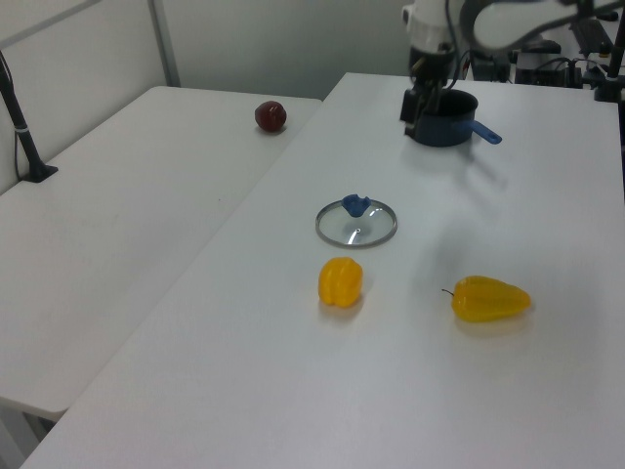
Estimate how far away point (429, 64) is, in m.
0.984
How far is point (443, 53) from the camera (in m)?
0.981
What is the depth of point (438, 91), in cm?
109.3
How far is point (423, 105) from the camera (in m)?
1.039
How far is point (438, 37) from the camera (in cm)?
93.9
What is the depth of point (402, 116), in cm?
103.4
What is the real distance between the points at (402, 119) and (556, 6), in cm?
31.7
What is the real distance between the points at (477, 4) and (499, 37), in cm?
5.5
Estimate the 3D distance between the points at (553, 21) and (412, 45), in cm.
25.1
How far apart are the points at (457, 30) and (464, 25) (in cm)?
9.8
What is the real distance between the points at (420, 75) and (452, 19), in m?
0.113
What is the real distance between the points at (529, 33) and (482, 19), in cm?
7.0
